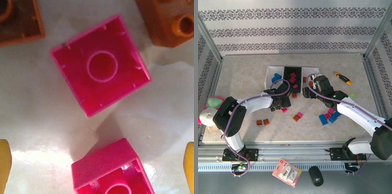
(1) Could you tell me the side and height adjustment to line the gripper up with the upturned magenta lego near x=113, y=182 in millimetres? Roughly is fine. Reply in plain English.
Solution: It needs 7 mm to the right and 18 mm down.
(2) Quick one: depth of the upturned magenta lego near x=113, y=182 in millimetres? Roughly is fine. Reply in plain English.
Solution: 101 mm or so.
